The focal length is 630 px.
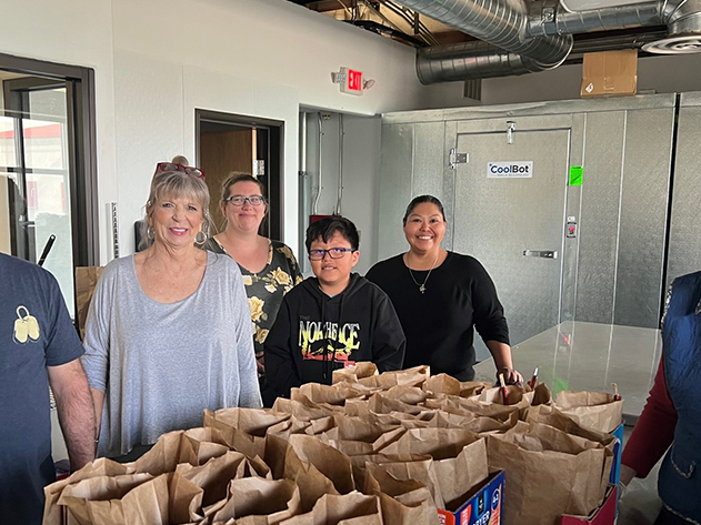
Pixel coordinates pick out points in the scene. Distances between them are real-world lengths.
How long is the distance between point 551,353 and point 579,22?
283cm

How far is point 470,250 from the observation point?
18.9 ft

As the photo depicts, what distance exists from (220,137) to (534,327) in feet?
10.1

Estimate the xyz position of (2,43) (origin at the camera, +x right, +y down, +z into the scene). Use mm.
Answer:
(-1575, -992, 2750)

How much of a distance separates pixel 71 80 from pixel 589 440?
306 centimetres

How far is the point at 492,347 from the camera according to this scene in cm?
254

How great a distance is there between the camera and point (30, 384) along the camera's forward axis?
1.55m

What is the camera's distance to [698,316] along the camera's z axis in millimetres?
1437

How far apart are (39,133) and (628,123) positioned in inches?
165

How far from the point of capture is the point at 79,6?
308 centimetres

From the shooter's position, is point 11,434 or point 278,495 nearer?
point 278,495

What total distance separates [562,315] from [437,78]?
8.65ft

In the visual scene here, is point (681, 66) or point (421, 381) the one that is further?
point (681, 66)

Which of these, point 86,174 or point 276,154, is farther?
point 276,154

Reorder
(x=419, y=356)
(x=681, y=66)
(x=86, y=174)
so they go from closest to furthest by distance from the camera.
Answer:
(x=419, y=356)
(x=86, y=174)
(x=681, y=66)

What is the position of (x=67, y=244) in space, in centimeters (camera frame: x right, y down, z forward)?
(-159, -10, 345)

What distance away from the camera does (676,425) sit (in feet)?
5.06

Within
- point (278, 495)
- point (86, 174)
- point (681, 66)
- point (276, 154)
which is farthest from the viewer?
point (681, 66)

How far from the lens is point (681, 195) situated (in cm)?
490

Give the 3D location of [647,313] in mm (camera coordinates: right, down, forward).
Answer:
(2262, 389, 5048)

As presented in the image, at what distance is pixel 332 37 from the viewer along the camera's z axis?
5.30 m

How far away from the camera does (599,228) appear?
518 centimetres

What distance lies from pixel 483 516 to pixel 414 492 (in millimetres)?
202
